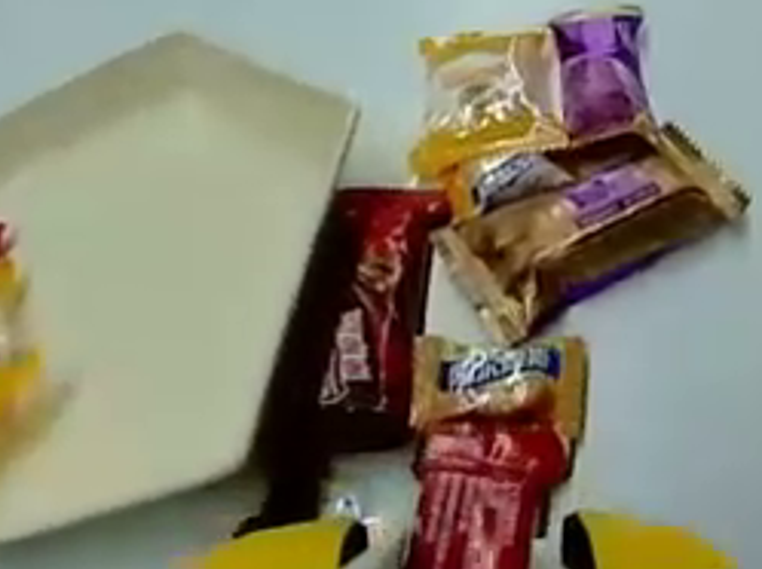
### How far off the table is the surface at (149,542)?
0.0 inches.

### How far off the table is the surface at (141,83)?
0.8 inches.

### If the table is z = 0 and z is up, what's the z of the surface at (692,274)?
0.0 inches.

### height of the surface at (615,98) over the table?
0.6 inches.

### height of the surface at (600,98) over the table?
0.6 inches.

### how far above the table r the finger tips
0.9 inches.

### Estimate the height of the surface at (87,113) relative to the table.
0.7 inches.

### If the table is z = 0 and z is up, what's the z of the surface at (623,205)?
0.6 inches.

